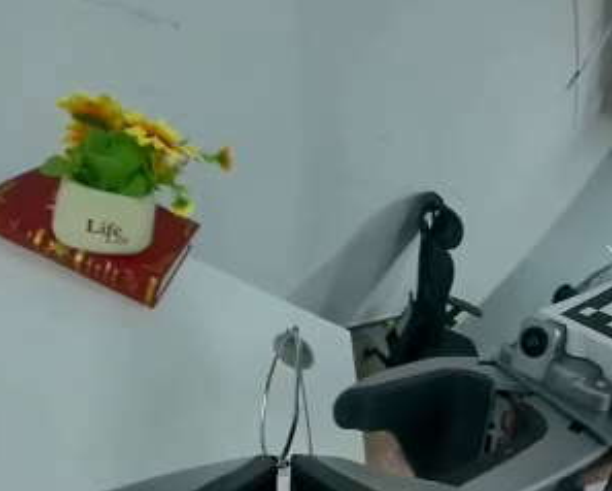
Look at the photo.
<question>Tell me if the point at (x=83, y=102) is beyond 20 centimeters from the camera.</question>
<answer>yes</answer>
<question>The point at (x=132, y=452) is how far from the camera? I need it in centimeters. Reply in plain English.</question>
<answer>Relative to the camera, the point at (x=132, y=452) sits at a depth of 21.6 centimeters.</answer>
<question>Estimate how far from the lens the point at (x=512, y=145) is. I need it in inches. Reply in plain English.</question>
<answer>Measured from the camera, the point at (x=512, y=145) is 61.6 inches away.</answer>
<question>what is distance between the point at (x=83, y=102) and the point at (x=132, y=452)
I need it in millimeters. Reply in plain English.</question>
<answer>The 3D distance between the point at (x=83, y=102) and the point at (x=132, y=452) comes to 366 millimeters.</answer>
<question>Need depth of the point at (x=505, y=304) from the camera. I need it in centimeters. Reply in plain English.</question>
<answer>The camera is separated from the point at (x=505, y=304) by 286.7 centimeters.</answer>
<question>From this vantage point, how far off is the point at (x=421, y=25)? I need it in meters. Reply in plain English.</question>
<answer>The point at (x=421, y=25) sits 0.759 meters from the camera.</answer>
